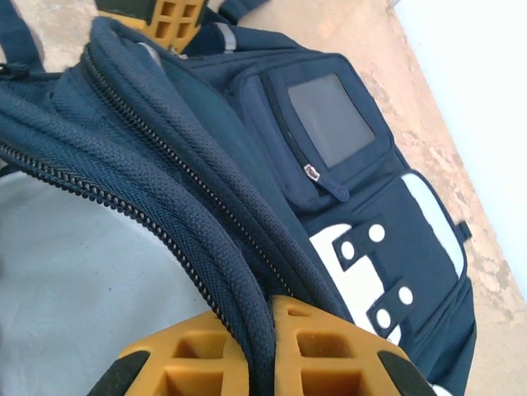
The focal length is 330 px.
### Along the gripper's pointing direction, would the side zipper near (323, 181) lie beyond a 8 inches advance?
no

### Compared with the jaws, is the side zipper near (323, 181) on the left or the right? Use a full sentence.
In this image, the side zipper near (323, 181) sits on the gripper's right.

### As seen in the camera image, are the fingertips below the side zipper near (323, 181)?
Yes.

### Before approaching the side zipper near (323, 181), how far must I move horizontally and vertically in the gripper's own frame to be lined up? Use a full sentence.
The in-plane displacement from the gripper axis to the side zipper near (323, 181) amounts to 1.8 inches right and 1.2 inches down.

